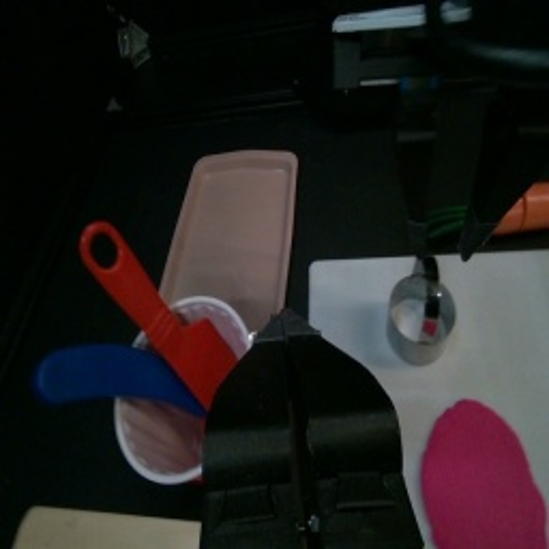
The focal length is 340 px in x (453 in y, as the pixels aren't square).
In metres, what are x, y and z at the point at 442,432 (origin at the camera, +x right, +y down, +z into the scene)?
(0.143, 0.099, 0.285)

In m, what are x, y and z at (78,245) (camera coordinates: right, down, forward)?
(-0.278, -0.035, 0.465)

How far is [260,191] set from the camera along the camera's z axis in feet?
1.47

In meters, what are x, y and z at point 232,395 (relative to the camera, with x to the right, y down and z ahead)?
(-0.011, 0.022, 0.083)

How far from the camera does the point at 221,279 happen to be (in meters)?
0.40

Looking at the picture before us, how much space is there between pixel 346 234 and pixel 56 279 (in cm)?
38.1

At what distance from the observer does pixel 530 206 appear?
0.33 meters

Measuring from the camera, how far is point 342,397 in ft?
0.26

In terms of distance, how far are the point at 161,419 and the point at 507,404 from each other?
0.964 feet

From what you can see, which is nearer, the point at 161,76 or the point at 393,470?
the point at 393,470

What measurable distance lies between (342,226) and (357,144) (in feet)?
0.36

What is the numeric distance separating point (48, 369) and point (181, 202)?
29.7cm

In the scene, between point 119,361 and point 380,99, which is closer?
point 119,361

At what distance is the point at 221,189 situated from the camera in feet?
1.51

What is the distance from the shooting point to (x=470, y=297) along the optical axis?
336 millimetres

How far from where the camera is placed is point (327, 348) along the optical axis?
0.10 meters

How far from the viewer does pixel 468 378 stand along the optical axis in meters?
0.30

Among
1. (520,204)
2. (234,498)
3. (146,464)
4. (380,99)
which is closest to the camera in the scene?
(234,498)

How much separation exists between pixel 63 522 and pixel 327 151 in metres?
0.41

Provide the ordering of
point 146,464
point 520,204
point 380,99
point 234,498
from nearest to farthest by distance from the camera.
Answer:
point 234,498
point 146,464
point 520,204
point 380,99

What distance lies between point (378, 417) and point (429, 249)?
0.33m

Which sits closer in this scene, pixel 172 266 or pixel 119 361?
pixel 119 361

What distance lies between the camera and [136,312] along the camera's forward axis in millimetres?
231
